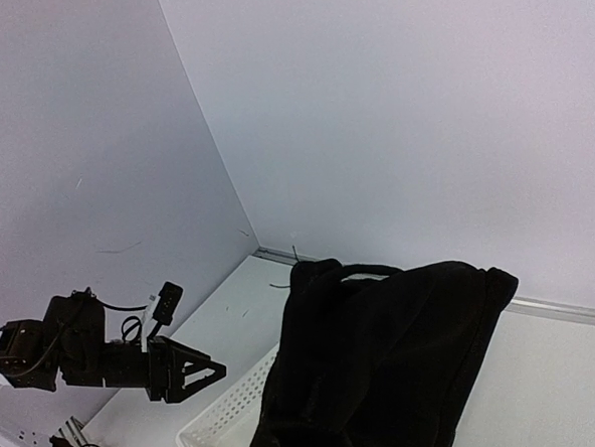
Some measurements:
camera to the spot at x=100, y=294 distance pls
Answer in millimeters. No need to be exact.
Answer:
694
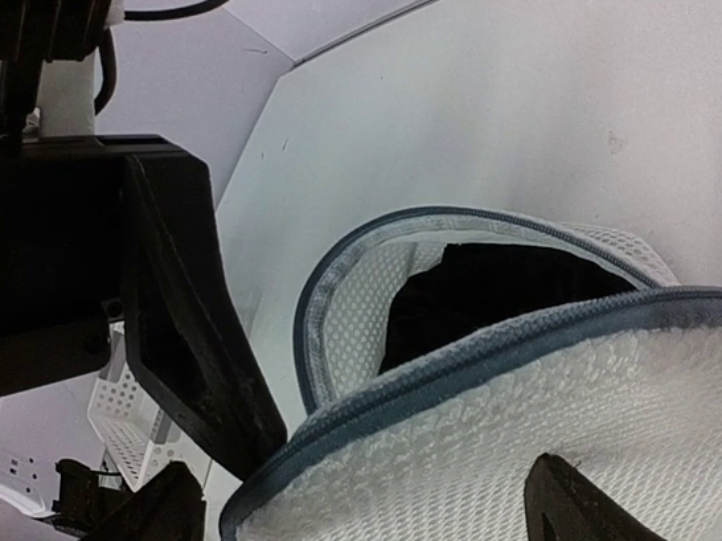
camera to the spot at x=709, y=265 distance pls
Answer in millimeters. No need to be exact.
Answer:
199
